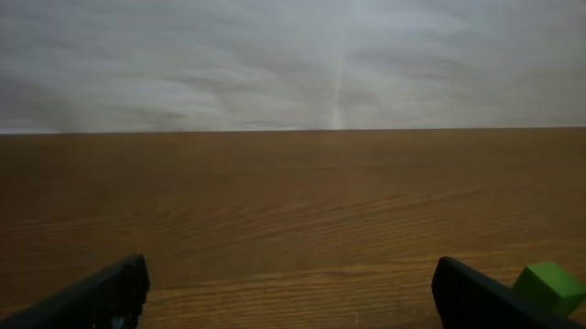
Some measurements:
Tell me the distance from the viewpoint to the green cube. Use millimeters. 208
